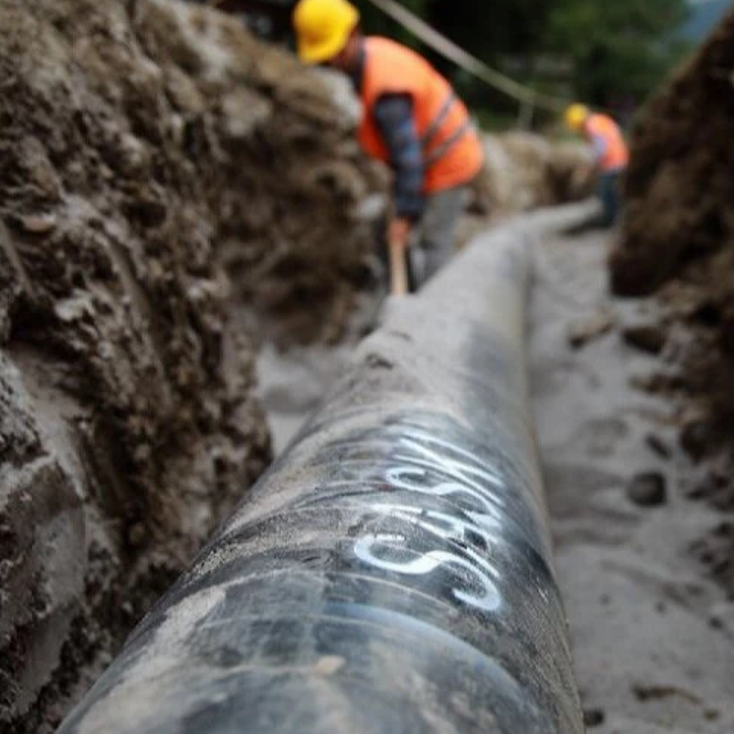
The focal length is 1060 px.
Say the depth of the distant worker located at <400, 124>. [m] A rough figure will do. Reply in plain English.
Answer:
About 3.3 metres from the camera.
What's the length of the vector from the orange safety vest located at <428, 113> to the yellow hard hat located at <322, 23> in m? A rough figure will do. Reply in plain English.
Answer:
Estimated: 0.4 metres.
